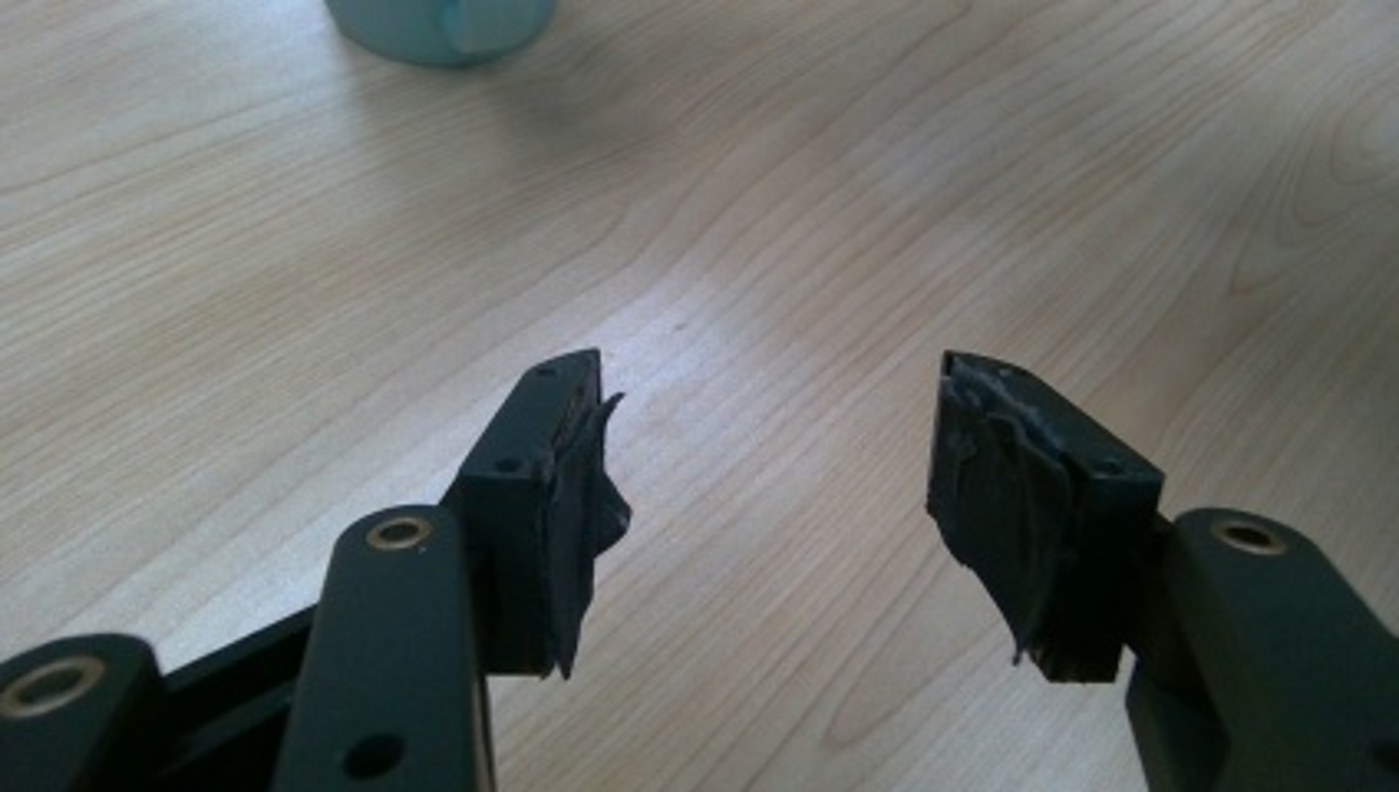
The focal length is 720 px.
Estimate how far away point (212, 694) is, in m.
0.064
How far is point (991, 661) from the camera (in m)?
0.164
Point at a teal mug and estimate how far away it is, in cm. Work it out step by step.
Position in the image: (420, 31)
Edge pixels: (344, 33), (536, 33)
Apparent span = 536 - 344 = 192 px
True span: about 5.1 cm
Distance = focal length * true span / apparent span = 720 * 5.1 / 192 = 19.1 cm
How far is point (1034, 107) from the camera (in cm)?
23.5
